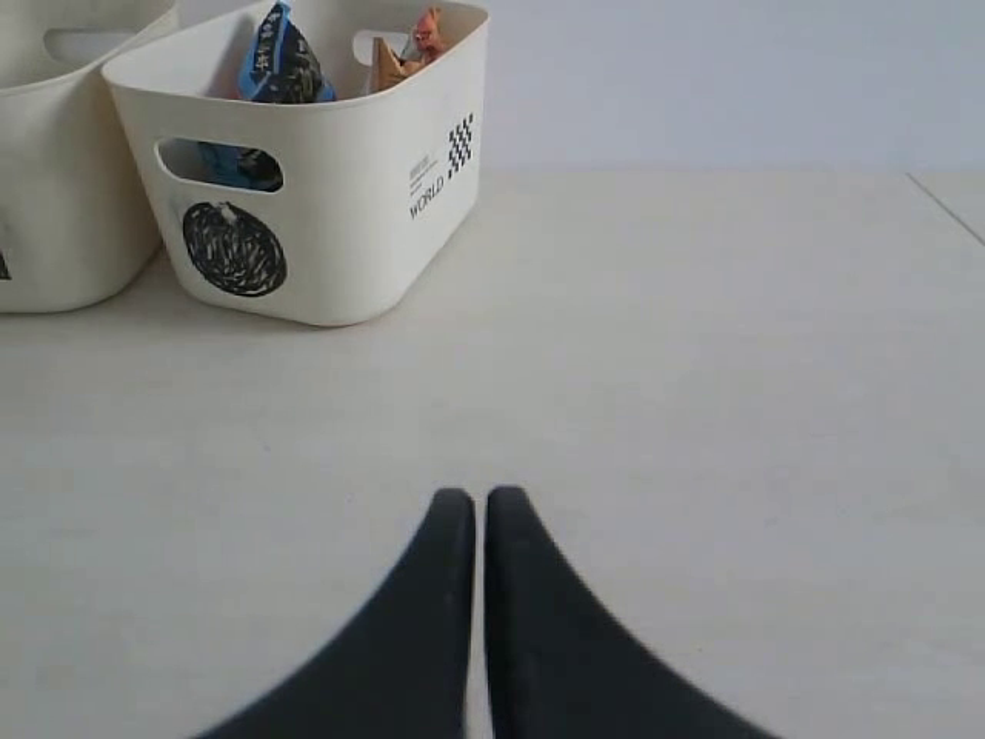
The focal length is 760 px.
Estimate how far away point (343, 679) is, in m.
0.067
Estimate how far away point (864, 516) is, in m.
0.347
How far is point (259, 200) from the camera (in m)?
0.415
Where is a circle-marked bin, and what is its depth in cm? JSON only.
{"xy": [330, 250], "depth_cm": 42.9}
